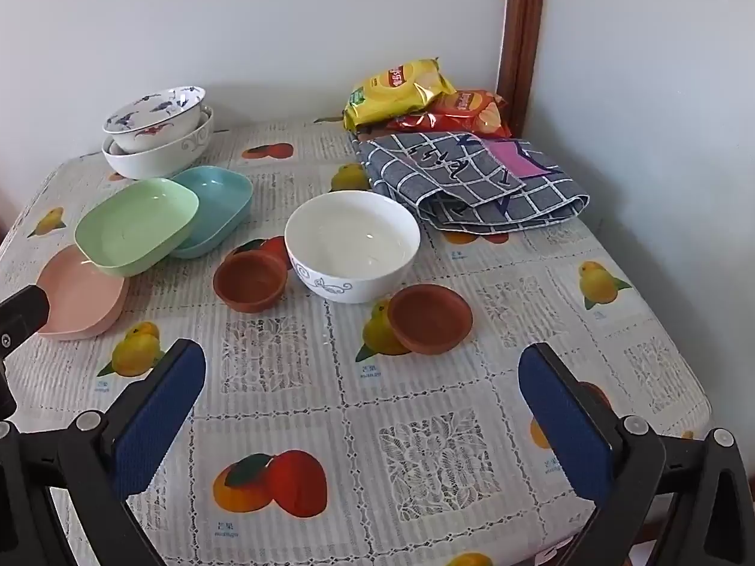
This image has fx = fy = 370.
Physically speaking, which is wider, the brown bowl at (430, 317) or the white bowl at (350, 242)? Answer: The white bowl
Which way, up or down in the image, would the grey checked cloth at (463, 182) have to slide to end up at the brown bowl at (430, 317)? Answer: Down
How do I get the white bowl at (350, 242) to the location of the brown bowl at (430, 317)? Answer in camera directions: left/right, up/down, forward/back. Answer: Right: 7.3 cm; down: 6.6 cm; back: 7.4 cm
